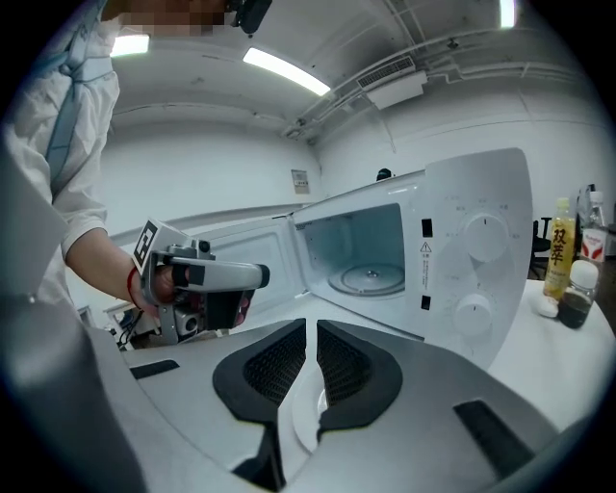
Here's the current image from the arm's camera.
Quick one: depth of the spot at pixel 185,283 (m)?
Approx. 0.126 metres.

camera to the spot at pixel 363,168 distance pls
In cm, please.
Approx. 265.1 centimetres.

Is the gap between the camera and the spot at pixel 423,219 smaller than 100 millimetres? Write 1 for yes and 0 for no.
0

